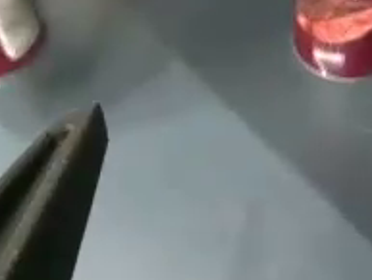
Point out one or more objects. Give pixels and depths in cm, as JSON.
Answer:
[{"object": "bare shelf floor", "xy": [347, 137], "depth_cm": 34.3}]

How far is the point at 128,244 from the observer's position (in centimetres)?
33.3

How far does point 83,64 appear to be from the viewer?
1.336ft

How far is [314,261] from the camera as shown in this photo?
12.09 inches

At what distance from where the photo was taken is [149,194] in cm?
34.6

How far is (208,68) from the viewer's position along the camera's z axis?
38.7 cm

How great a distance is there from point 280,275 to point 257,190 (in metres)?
0.050

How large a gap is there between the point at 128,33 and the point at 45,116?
0.248 feet

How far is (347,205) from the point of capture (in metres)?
0.320

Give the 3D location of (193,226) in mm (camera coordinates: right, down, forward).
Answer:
(5, 45, 331)

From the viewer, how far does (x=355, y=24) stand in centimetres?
31.5

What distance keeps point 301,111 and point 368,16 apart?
0.072 m

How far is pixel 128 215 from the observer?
13.47 inches

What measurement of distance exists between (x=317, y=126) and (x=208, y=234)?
87 millimetres

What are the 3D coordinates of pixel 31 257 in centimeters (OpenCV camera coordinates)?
(-2.1, 1.6, 9.2)
